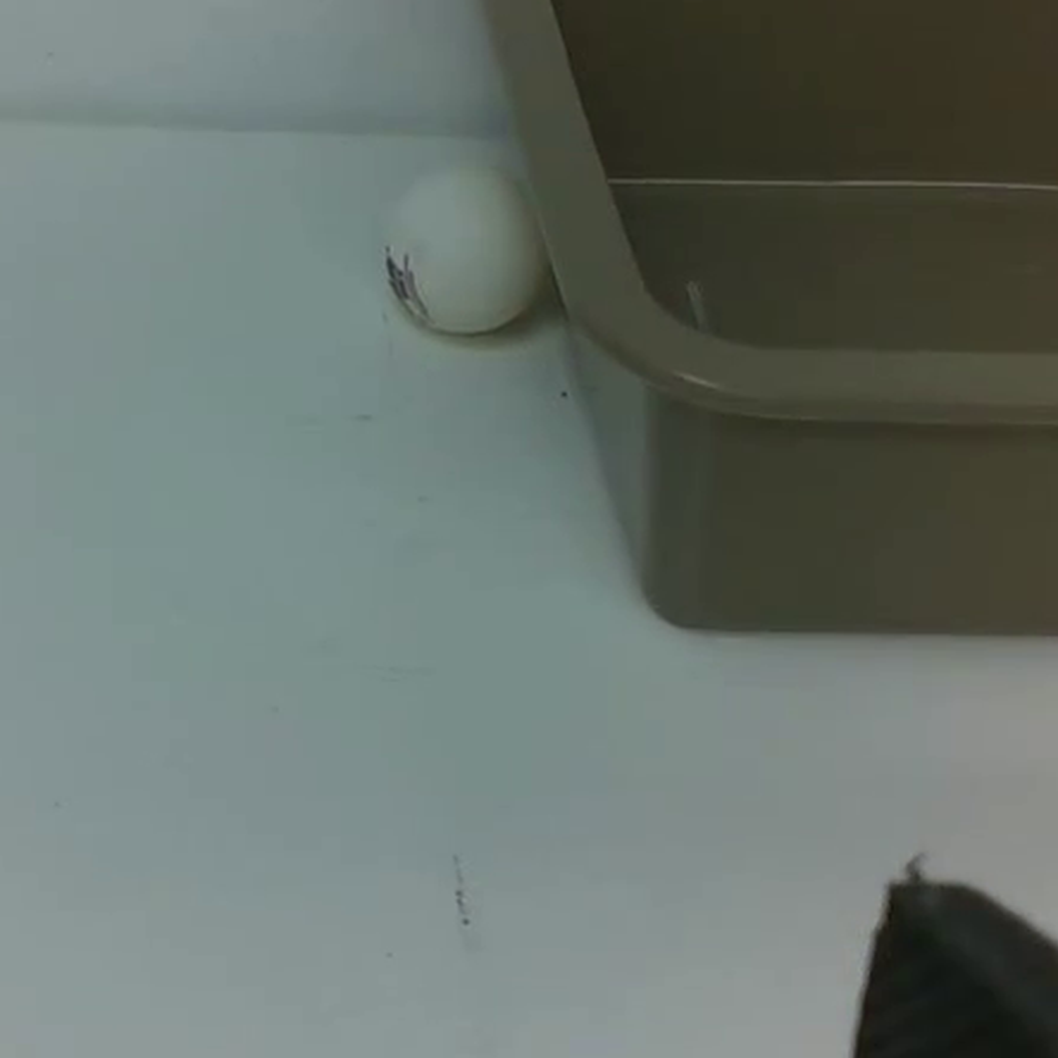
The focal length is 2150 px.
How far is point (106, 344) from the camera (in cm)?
51.5
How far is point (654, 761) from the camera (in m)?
0.42
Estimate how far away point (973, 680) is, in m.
0.45
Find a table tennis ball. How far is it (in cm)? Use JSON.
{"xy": [465, 249], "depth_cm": 50.5}
